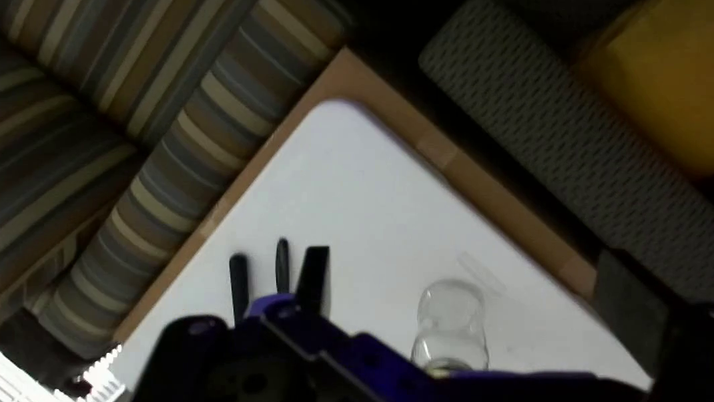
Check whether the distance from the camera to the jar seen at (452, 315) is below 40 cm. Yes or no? no
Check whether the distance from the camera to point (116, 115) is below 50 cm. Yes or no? no
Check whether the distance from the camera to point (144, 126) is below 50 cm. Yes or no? no
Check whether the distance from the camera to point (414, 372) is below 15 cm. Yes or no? yes
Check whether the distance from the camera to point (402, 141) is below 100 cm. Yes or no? yes
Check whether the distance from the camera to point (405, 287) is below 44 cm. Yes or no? no
